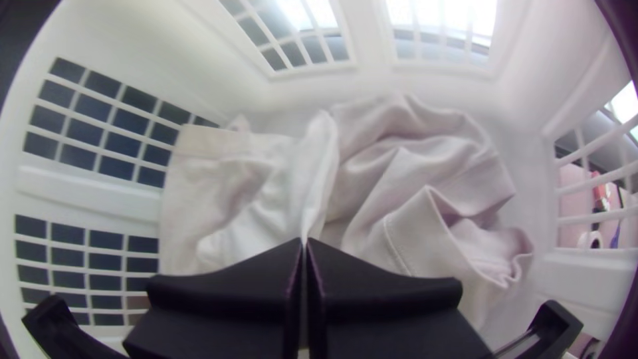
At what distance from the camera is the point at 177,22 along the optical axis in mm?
124
